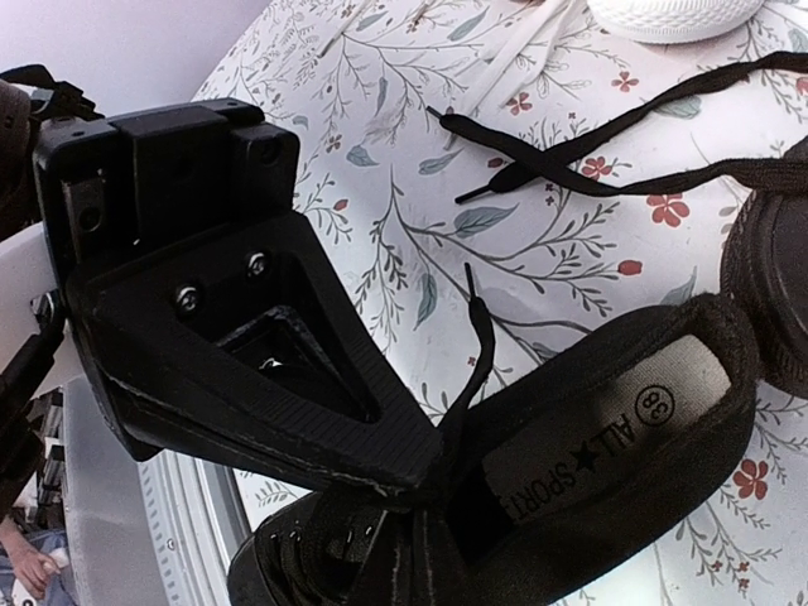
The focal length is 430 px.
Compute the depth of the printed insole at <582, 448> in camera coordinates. That's 125 mm.
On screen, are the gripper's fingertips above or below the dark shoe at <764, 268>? The gripper's fingertips appear below the dark shoe at <764, 268> in the image.
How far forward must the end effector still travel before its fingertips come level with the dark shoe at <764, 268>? Around 17 mm forward.
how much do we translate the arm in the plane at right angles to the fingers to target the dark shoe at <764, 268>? You'd go 91 mm right and 59 mm up.
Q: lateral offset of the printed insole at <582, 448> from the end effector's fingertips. Estimate: 56 mm right.
